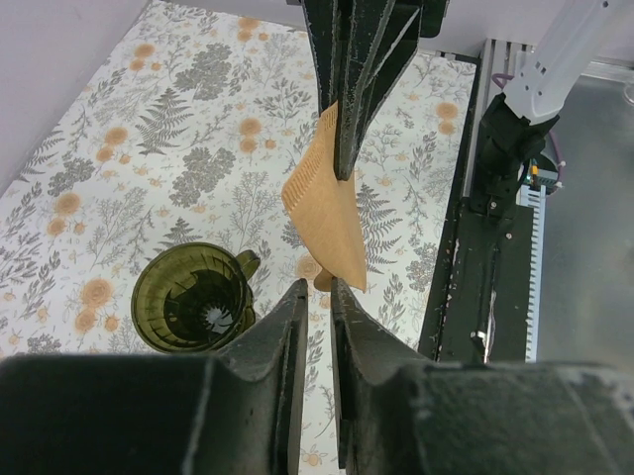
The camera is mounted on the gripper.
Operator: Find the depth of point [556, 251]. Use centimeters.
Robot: 58.3 cm
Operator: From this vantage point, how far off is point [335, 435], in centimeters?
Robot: 48.5 cm
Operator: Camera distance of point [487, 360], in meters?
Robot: 0.513 m
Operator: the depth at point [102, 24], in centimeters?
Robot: 75.3 cm
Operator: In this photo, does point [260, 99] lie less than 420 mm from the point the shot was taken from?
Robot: Nope
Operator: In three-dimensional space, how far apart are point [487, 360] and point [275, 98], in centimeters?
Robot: 56.1 cm
